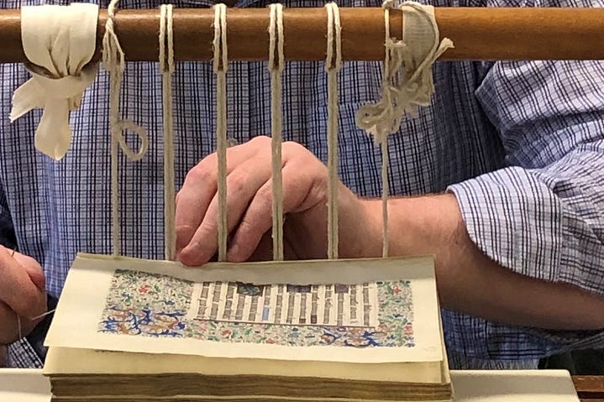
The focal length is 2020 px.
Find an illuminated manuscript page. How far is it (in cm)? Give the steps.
Location: (254, 308)
Edges: (58, 305), (437, 314)
Span in the image = √((437 - 58)² + (314 - 305)²) = 379 px
Actual span ≈ 23.0 cm
Distance from the camera = focal length · actual span / span in the image = 2020 · 23.0 / 379 = 122.6 cm
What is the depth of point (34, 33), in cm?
119.0
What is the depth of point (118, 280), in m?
1.253
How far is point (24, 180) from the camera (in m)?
1.669
